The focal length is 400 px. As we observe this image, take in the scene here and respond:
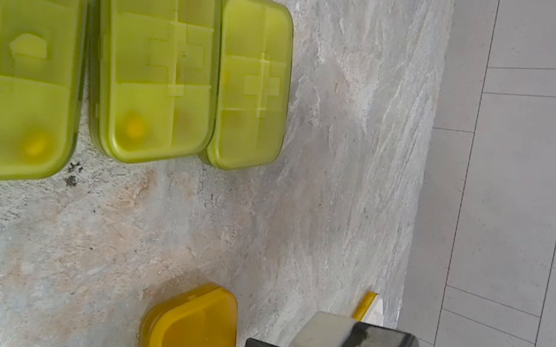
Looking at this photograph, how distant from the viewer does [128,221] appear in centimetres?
19.7

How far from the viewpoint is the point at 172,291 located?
23.4cm

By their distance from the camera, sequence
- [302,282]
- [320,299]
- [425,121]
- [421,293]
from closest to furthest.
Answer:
[302,282], [320,299], [425,121], [421,293]

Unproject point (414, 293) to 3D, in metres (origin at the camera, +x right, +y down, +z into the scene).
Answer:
(0.216, 0.183, 0.714)

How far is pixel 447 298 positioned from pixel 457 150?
218 mm

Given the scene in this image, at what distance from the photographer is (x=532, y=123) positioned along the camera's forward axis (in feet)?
2.033

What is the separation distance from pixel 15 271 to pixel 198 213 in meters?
0.107

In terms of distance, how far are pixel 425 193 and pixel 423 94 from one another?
183 mm

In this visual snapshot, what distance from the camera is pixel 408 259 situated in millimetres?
641

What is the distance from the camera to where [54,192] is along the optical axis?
0.524 ft

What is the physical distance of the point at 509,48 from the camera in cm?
63.0

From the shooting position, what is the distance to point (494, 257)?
64.9 centimetres

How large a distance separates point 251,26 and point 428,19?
0.392 meters

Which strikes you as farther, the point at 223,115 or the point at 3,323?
the point at 223,115

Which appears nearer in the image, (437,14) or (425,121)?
(437,14)

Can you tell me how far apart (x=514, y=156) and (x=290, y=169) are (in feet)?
1.480

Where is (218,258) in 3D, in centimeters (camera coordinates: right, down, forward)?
(-4.2, 5.2, 26.4)

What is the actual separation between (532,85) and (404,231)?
264mm

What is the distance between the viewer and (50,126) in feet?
0.442

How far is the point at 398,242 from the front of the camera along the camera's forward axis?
23.38 inches

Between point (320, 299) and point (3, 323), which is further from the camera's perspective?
point (320, 299)

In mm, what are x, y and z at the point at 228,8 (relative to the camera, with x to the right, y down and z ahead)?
(-27, -80, 199)

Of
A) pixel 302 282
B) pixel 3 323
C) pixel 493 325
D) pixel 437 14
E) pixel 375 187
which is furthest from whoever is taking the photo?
pixel 493 325
